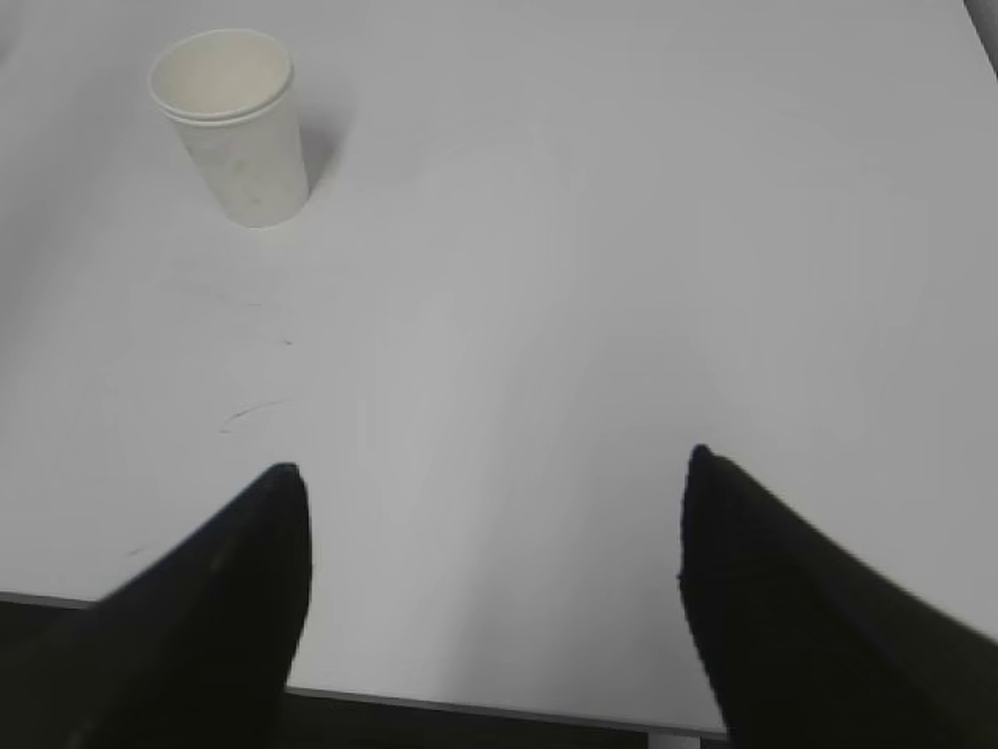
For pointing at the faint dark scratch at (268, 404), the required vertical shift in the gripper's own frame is down.
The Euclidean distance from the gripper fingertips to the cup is 0.386 m.
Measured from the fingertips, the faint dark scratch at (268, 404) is 0.286 m away.
